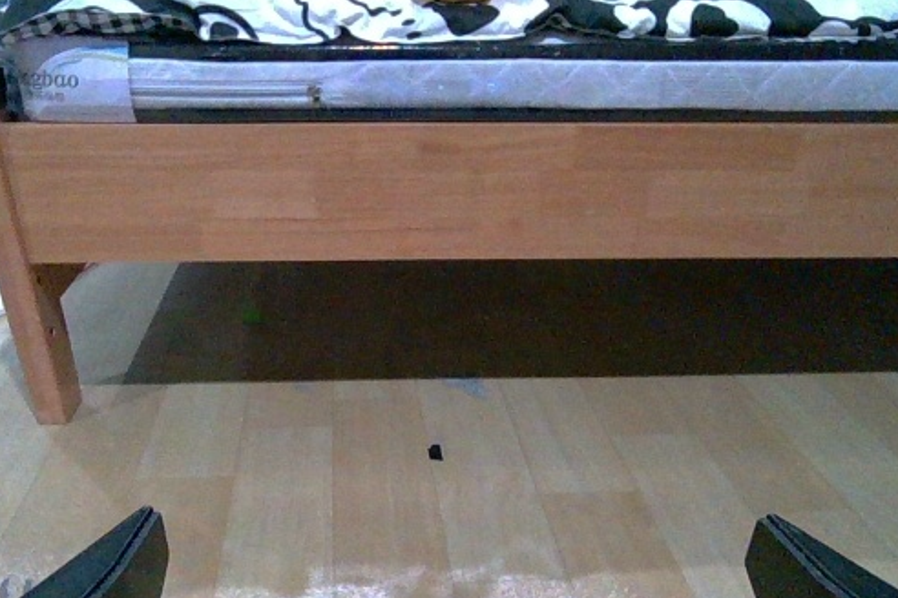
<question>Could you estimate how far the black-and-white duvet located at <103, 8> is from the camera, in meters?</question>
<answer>0.762 m</answer>
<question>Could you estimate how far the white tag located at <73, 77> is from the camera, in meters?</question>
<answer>0.786 m</answer>
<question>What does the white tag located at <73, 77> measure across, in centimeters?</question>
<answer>8.4 cm</answer>
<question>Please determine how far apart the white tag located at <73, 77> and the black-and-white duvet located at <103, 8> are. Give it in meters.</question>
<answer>0.079 m</answer>
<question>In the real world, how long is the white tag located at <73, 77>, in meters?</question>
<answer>0.121 m</answer>
